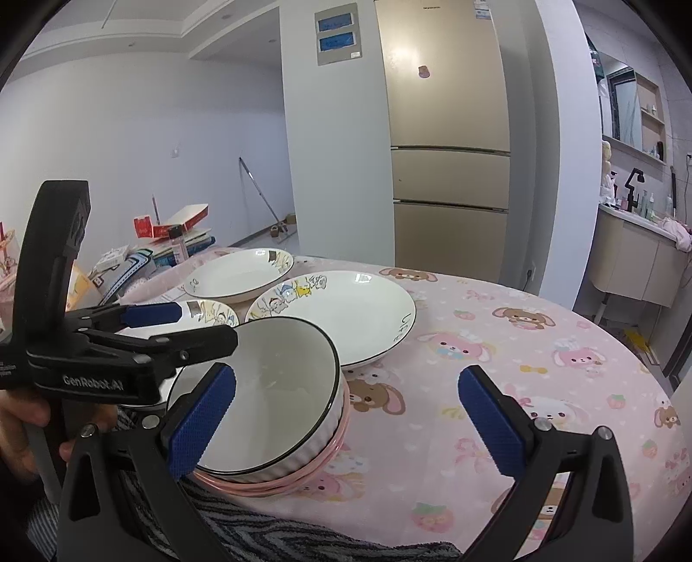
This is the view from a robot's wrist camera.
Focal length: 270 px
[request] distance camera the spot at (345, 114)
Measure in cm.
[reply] 151.0
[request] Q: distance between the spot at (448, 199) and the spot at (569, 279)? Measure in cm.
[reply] 75.9
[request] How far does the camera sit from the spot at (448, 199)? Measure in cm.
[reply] 104.5
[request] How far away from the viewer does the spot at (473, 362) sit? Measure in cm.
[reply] 25.4
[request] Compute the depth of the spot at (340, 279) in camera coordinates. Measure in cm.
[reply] 39.9
